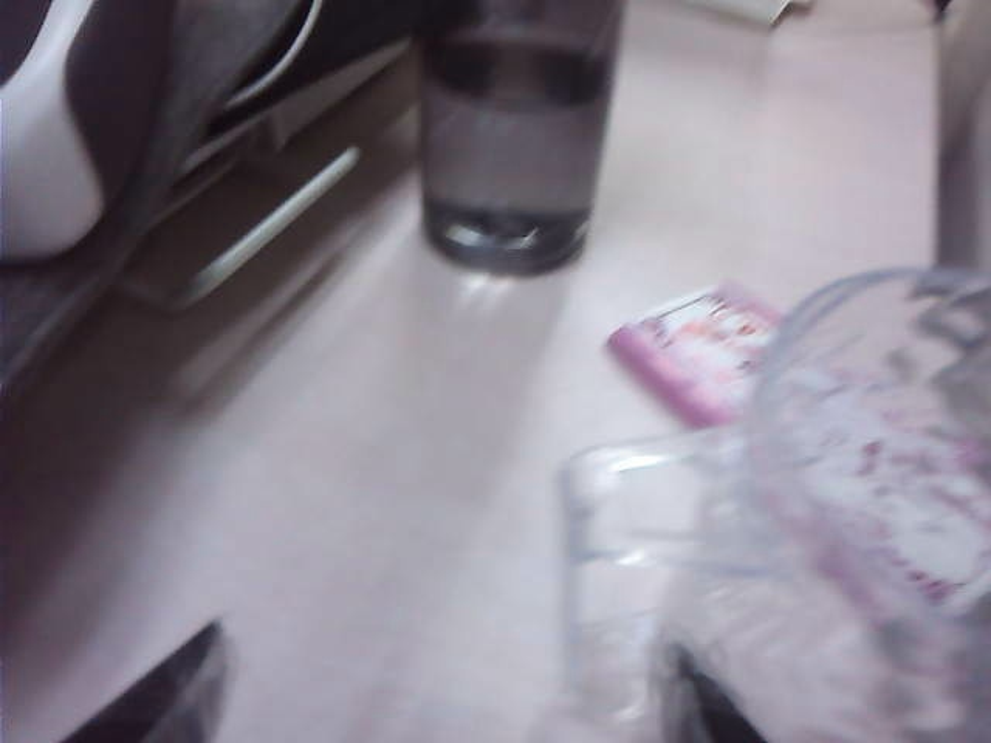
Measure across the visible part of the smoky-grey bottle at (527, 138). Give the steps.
True span ≈ 6.7 cm
Opposite edges: (420, 138), (604, 138)
Span in the image = 604 − 420 = 184 px
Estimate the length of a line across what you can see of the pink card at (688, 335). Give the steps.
True span ≈ 4.2 cm
Opposite edges: (655, 311), (749, 381)
Span in the image = √((749 − 655)² + (381 − 311)²) = 117 px
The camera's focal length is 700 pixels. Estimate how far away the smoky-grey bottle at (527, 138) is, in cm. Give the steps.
Depth = focal length × true span / span in the image = 700 × 6.7 / 184 = 25.5 cm
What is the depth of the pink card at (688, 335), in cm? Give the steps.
Depth = focal length × true span / span in the image = 700 × 4.2 / 117 = 25.1 cm
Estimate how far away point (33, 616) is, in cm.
17.1
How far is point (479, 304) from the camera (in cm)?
26.2
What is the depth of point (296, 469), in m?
0.205
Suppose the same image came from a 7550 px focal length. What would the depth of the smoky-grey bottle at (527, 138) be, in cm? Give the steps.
Depth = focal length × true span / span in the image = 7550 × 6.7 / 184 = 274.9 cm
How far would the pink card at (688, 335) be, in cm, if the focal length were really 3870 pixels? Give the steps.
Depth = focal length × true span / span in the image = 3870 × 4.2 / 117 = 138.9 cm
